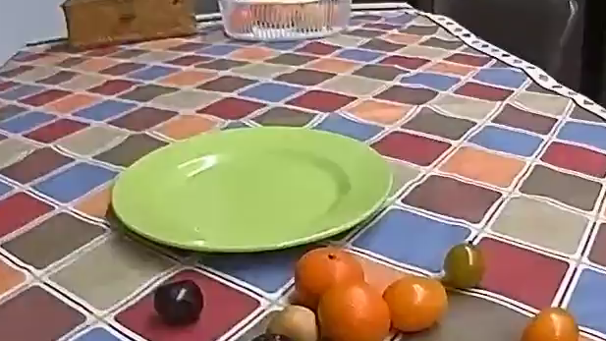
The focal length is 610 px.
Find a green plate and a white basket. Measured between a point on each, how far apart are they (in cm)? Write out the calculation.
Green plate: at (261, 189), depth ≈ 49.0 cm
White basket: at (256, 11), depth ≈ 100.4 cm
Gap in the image plane ≈ 34.2 cm
Depth gap = 100.4 - 49.0 = 51.4 cm
Distance = √(gap in the image plane² + depth gap²) = √(34.2² + 51.4²) = 61.7 cm
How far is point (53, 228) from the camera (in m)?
0.470
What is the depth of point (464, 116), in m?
0.625
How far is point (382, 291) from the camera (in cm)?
36.3
